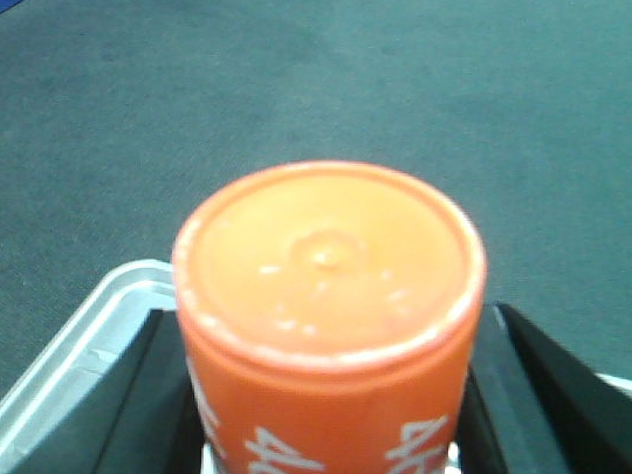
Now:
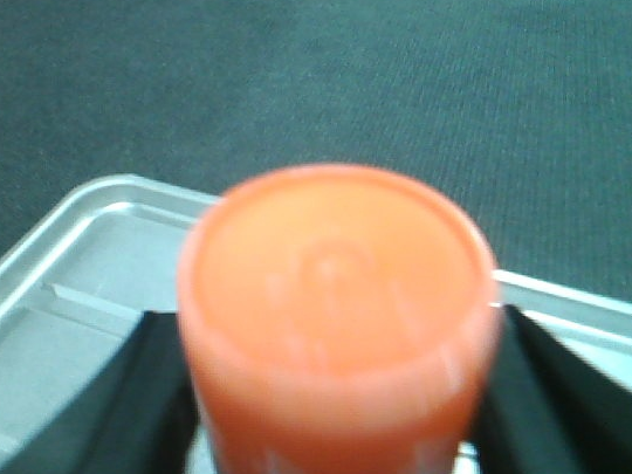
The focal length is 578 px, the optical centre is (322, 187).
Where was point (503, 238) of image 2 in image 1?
hidden
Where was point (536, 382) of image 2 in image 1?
on the gripper
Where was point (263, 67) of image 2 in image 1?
[250, 157]
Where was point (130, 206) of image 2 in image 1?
[151, 284]
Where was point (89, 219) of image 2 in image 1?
[120, 296]
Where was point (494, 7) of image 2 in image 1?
[438, 97]
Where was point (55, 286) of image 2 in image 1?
[98, 351]
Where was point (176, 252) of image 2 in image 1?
hidden
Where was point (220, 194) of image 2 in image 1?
hidden
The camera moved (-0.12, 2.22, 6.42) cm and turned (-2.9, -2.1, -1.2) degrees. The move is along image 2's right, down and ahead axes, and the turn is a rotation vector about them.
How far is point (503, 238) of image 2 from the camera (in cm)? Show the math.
Same point in image 1: hidden, so can't triangulate
Depth ≈ 20.1 cm
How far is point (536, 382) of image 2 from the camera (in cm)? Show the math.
Same point in image 1: it moves with the camera, so can't triangulate
Depth ≈ 8.6 cm
